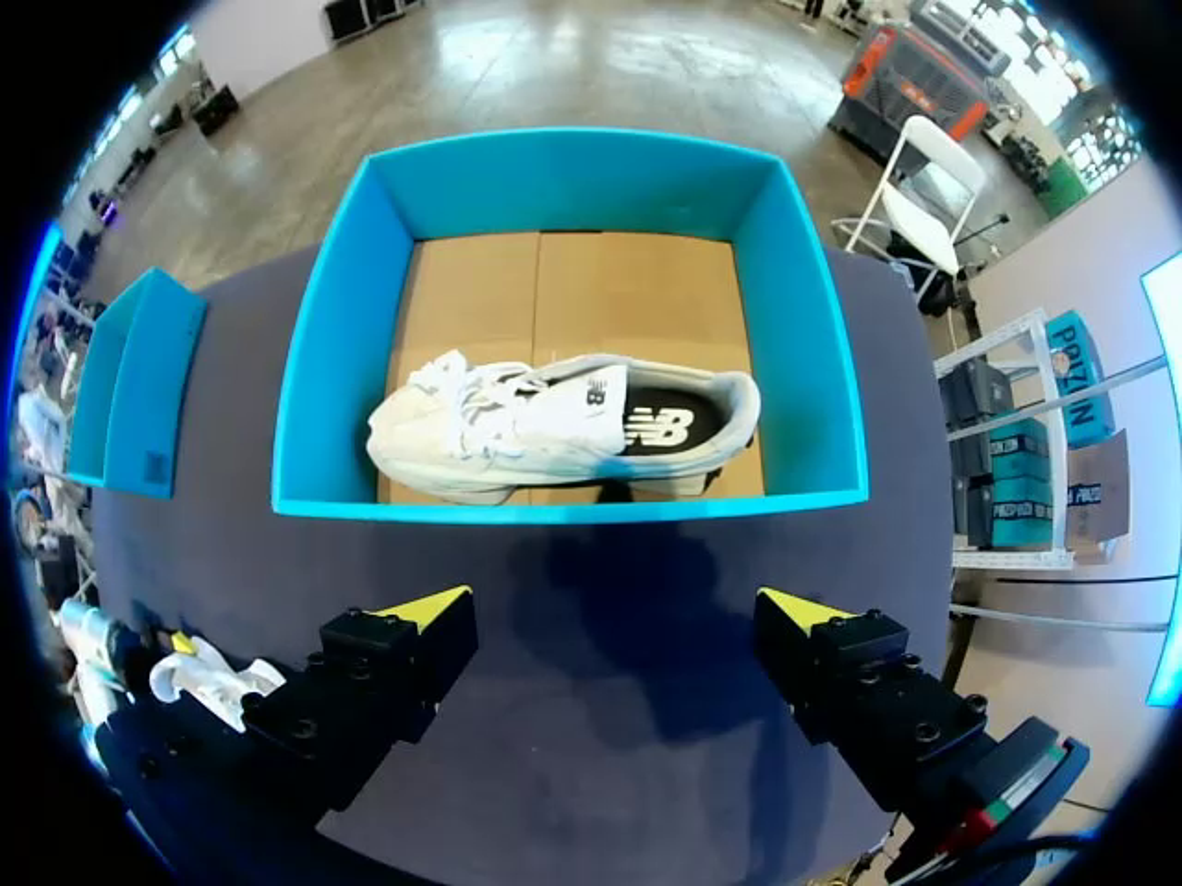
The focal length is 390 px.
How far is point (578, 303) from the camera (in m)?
0.350
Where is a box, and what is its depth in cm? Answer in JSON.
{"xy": [527, 179], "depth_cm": 28.1}
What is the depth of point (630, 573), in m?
0.322
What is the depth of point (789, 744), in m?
0.308
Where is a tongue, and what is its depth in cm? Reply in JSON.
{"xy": [577, 410], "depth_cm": 21.7}
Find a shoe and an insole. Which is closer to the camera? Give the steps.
Shoe: pixel (466, 434), depth ≈ 23.5 cm
Insole: pixel (667, 423), depth ≈ 28.8 cm
Depths: 23.5 < 28.8
Closer: shoe
